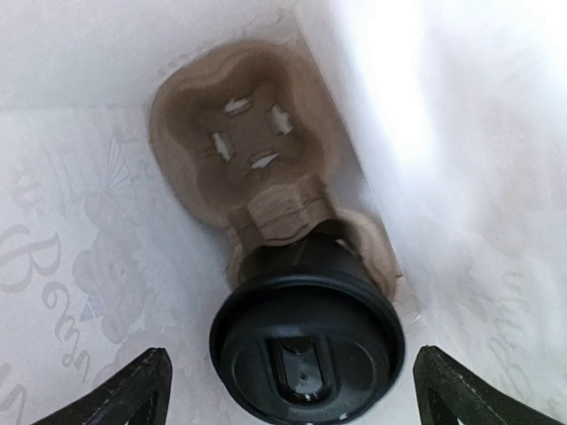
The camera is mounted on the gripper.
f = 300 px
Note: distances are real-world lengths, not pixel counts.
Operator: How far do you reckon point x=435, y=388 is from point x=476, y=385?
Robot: 1.4cm
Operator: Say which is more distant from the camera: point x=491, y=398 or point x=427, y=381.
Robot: point x=427, y=381
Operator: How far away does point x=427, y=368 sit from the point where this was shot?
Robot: 7.0cm
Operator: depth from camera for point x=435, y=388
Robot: 6.4cm
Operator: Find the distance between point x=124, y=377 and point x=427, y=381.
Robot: 7.9cm
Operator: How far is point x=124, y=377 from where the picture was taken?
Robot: 5.6cm
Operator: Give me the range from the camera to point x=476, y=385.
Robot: 5.3cm
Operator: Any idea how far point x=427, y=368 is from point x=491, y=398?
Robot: 2.4cm
